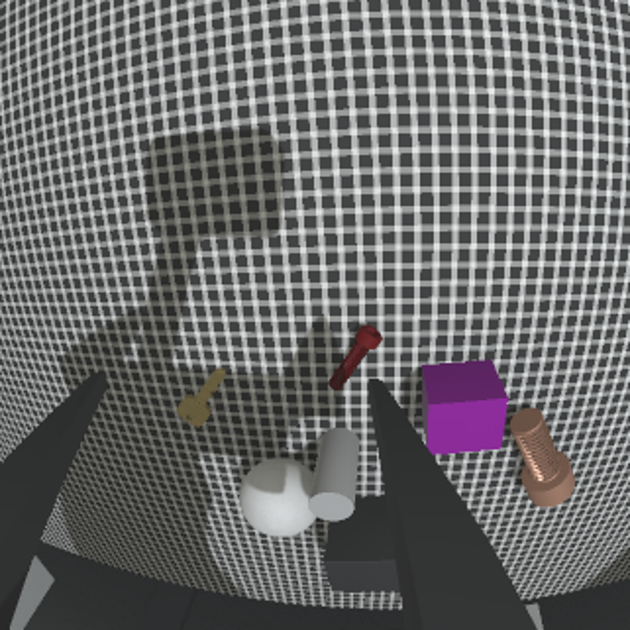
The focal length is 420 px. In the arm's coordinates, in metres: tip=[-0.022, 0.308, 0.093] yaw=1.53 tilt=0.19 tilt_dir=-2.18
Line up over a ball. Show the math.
Ball: pixel (277, 497)
Spot straight below the gripper: (287, 284)
Error right in the image ≈ 0.000 m
Error up in the image ≈ -0.106 m
Image right, in the arm's axes = (cos(yaw), sin(yaw)) = (cos(1.53), sin(1.53)) = (0.041, 0.999)
Image up, in the arm's axes = (-sin(yaw), cos(yaw)) = (-0.999, 0.041)
Move = error right × image right + error up × image up = 0.000 × (0.041, 0.999) + (-0.106) × (-0.999, 0.041) = (0.106, -0.004) m
Target = tip + move = (-0.022, 0.308) + (0.106, -0.004) = (0.084, 0.304) m
Distance to move = √(0.106² + (-0.004)²) = 0.106 m
Already lined up (within 0.02 m)? 0.106 ≥ 0.02, so no
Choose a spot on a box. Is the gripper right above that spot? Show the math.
Box: pixel (362, 550)
Spot straight below the gripper: (287, 284)
Error right in the image ≈ 0.049 m
Error up in the image ≈ -0.143 m
Image right, in the arm's axes = (cos(yaw), sin(yaw)) = (cos(1.53), sin(1.53)) = (0.041, 0.999)
Image up, in the arm's axes = (-sin(yaw), cos(yaw)) = (-0.999, 0.041)
Move = error right × image right + error up × image up = 0.049 × (0.041, 0.999) + (-0.143) × (-0.999, 0.041) = (0.145, 0.043) m
Target = tip + move = (-0.022, 0.308) + (0.145, 0.043) = (0.123, 0.351) m
Distance to move = √(0.145² + 0.043²) = 0.151 m
Lined up (within 0.02 m)? 0.151 ≥ 0.02, so no
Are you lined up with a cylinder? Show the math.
Cylinder: pixel (334, 475)
Spot straight below the gripper: (287, 284)
Error right in the image ≈ 0.030 m
Error up in the image ≈ -0.086 m
Image right, in the arm's axes = (cos(yaw), sin(yaw)) = (cos(1.53), sin(1.53)) = (0.041, 0.999)
Image up, in the arm's axes = (-sin(yaw), cos(yaw)) = (-0.999, 0.041)
Move = error right × image right + error up × image up = 0.030 × (0.041, 0.999) + (-0.086) × (-0.999, 0.041) = (0.087, 0.026) m
Target = tip + move = (-0.022, 0.308) + (0.087, 0.026) = (0.065, 0.334) m
Distance to move = √(0.087² + 0.026²) = 0.091 m
Lined up (within 0.02 m)? 0.091 ≥ 0.02, so no
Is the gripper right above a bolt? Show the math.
Bolt: pixel (356, 354)
Spot straight below the gripper: (287, 284)
Error right in the image ≈ 0.035 m
Error up in the image ≈ -0.032 m
Image right, in the arm's axes = (cos(yaw), sin(yaw)) = (cos(1.53), sin(1.53)) = (0.041, 0.999)
Image up, in the arm's axes = (-sin(yaw), cos(yaw)) = (-0.999, 0.041)
Move = error right × image right + error up × image up = 0.035 × (0.041, 0.999) + (-0.032) × (-0.999, 0.041) = (0.033, 0.034) m
Target = tip + move = (-0.022, 0.308) + (0.033, 0.034) = (0.011, 0.342) m
Distance to move = √(0.033² + 0.034²) = 0.047 m
Lined up (within 0.02 m)? 0.047 ≥ 0.02, so no
